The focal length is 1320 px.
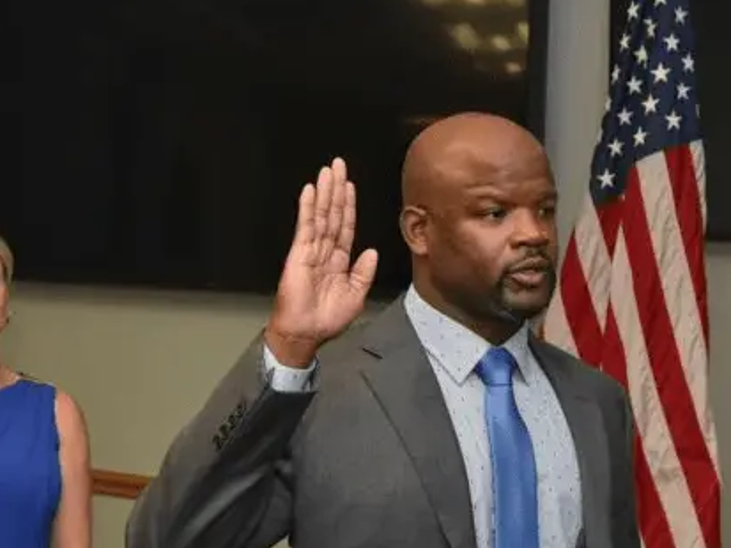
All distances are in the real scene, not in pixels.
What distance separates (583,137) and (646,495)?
37.5 inches

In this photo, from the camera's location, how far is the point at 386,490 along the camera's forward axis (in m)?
1.48

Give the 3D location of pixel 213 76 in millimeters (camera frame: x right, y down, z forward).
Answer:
(-415, -538, 3599)

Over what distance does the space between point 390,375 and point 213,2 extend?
224cm

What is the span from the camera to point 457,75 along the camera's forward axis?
3277 mm

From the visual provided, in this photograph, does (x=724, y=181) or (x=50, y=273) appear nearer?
(x=724, y=181)

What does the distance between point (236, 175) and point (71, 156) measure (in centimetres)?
54

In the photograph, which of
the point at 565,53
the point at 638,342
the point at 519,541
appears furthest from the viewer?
the point at 565,53

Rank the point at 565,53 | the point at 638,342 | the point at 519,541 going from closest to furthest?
the point at 519,541, the point at 638,342, the point at 565,53

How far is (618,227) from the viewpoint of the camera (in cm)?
276

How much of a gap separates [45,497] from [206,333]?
4.54 ft

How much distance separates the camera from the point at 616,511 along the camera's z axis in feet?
5.35

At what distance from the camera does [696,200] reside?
272cm

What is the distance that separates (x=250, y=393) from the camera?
135 cm

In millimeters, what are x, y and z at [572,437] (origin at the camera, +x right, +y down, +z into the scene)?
(256, 202, 1634)

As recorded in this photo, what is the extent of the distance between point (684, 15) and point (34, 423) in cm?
154

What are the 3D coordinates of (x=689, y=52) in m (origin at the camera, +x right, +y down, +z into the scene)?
(0.67, -0.46, 2.75)

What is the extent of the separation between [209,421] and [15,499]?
105 centimetres

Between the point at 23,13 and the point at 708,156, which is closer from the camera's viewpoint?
the point at 708,156

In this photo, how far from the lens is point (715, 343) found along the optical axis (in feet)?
9.88

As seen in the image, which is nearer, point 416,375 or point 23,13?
point 416,375

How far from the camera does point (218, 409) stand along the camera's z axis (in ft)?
4.49

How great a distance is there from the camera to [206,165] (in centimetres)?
361
